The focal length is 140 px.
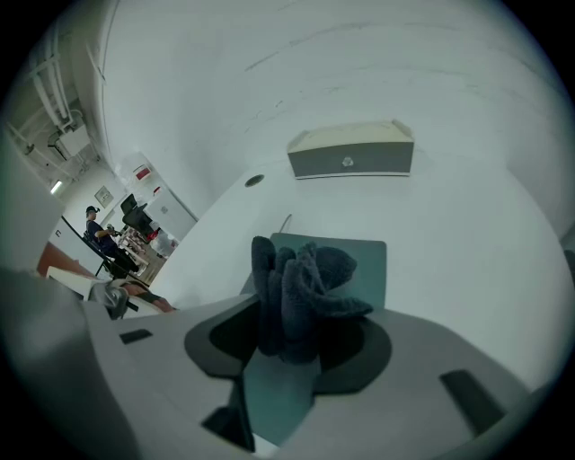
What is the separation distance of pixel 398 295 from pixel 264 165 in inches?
19.94

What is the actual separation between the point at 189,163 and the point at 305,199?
765 mm

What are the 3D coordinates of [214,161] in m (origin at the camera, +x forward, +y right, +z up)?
(0.544, -0.340, 0.314)

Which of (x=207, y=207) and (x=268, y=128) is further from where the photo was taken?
(x=207, y=207)

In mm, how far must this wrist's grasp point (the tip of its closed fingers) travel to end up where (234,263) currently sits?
121

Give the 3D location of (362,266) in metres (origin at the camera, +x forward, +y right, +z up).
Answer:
(0.122, 0.073, -0.036)

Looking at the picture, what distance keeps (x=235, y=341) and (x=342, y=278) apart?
94mm

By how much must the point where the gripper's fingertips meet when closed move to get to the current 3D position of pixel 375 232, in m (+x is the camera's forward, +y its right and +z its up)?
(0.049, 0.117, 0.049)

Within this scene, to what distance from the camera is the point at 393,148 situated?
0.569ft

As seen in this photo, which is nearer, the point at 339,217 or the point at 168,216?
the point at 339,217

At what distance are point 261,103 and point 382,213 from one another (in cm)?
41.2

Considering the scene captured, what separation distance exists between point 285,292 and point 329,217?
0.474 feet

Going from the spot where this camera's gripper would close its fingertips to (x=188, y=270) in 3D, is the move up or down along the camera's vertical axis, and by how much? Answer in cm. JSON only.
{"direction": "down", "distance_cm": 3.0}

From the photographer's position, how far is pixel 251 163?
48.7 cm

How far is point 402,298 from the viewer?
0.097 m

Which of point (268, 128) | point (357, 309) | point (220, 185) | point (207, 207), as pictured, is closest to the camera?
point (357, 309)

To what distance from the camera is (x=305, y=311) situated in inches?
3.17

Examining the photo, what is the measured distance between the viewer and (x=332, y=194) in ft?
0.763

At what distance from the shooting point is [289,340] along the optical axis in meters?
0.081

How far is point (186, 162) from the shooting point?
2.037ft

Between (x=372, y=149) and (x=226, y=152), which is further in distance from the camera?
(x=226, y=152)

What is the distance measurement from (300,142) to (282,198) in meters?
0.140

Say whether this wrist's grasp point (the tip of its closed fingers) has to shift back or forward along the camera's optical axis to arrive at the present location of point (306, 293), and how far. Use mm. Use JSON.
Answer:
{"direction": "back", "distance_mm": 23}

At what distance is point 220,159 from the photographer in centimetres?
52.4

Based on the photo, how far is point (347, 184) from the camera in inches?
9.39

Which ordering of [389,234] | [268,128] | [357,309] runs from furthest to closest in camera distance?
[268,128] > [389,234] > [357,309]

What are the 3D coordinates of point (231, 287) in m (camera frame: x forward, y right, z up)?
(0.173, -0.079, -0.080)
